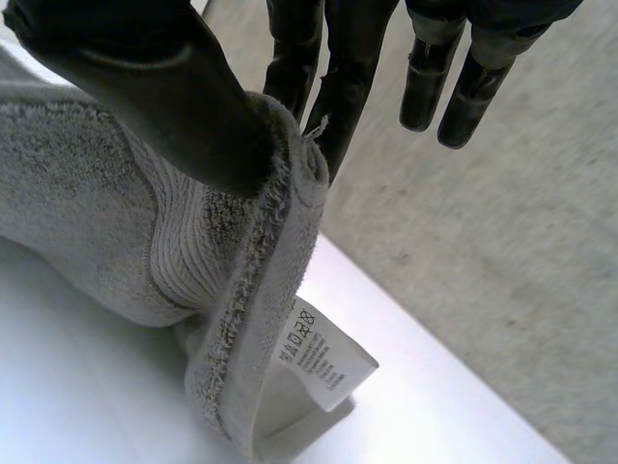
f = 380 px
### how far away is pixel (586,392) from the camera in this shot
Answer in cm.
About 55.8 cm.

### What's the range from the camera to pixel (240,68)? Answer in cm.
About 91.2 cm.

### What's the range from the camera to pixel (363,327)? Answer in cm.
About 58.2 cm.

